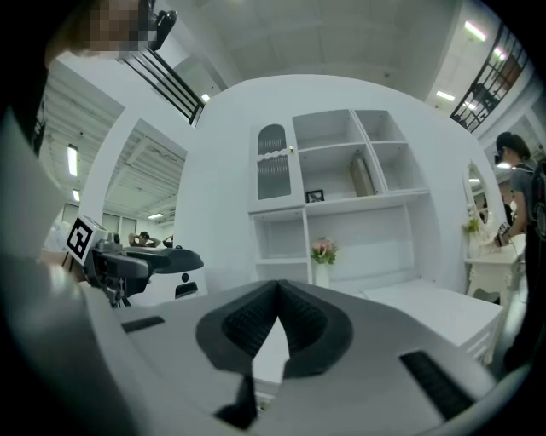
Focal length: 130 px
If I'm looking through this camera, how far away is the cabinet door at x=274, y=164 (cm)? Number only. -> 68.1
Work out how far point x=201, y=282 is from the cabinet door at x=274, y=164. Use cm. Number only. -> 86.1
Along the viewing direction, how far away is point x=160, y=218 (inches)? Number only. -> 175.2
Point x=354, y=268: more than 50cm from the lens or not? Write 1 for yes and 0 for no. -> 1
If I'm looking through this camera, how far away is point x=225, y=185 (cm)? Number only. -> 107.8
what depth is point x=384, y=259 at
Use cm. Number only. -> 63.6
